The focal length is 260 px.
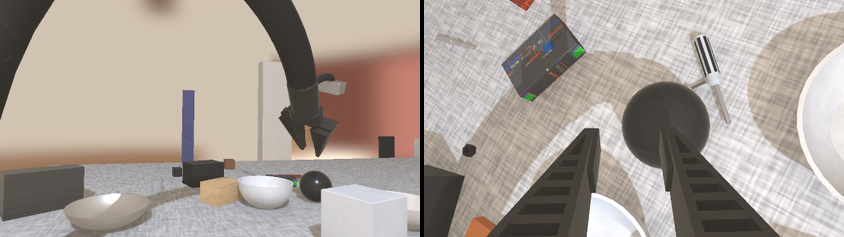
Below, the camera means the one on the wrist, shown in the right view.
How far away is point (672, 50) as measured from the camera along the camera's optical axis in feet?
0.819

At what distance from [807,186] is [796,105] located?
61 mm

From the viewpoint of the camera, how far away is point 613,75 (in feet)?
0.868

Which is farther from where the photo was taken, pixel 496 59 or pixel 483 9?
pixel 483 9

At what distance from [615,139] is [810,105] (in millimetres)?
158

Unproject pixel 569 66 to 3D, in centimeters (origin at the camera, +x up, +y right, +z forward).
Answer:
(5.5, -6.9, 28.2)

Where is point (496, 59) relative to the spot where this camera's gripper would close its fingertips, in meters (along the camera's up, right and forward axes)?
(0.082, -0.166, 0.196)

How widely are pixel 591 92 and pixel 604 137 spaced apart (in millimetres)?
49

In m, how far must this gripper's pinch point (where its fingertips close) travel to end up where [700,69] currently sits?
0.138

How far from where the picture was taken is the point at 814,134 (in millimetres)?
184

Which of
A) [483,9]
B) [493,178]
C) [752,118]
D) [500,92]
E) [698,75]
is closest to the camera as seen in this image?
[752,118]

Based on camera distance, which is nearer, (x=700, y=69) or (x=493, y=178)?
(x=700, y=69)

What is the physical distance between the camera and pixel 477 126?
0.310 meters

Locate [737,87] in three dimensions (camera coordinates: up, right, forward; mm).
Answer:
(26, 88, 223)

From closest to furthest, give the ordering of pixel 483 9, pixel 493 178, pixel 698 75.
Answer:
1. pixel 698 75
2. pixel 493 178
3. pixel 483 9

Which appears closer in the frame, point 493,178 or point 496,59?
point 493,178

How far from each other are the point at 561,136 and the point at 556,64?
7.4cm

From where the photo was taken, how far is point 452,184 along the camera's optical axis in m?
0.287

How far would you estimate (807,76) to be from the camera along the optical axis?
208 millimetres

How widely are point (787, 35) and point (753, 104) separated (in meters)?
0.065

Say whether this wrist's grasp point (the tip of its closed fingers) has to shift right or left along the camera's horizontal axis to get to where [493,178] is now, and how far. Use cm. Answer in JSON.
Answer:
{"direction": "left", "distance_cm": 15.2}

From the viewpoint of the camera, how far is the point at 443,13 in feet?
1.231

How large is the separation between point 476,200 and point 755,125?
0.293 meters

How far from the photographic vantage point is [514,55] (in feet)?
0.939

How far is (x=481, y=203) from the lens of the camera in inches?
11.25

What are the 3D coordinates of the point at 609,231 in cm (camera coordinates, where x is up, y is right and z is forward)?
(-9.8, -2.1, 23.0)
